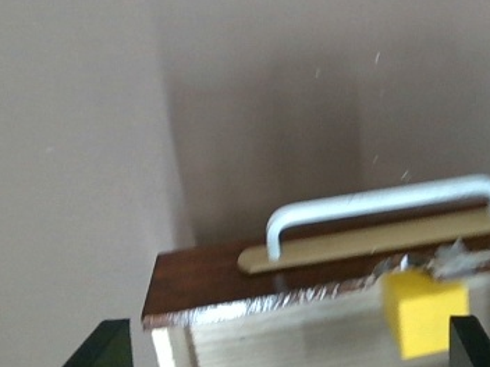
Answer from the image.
<question>What's the grasp width for the yellow block in centimetres?</question>
<answer>5.4 centimeters.</answer>
<question>Estimate how far the white bar handle seen at 439,191 lies from the yellow block seen at 421,305 in the physical scene. Use centimetres.</question>
<answer>7.5 centimeters.</answer>
<question>What's the z-distance of the yellow block from the camera in centimetres?</question>
<answer>34.5 centimeters.</answer>
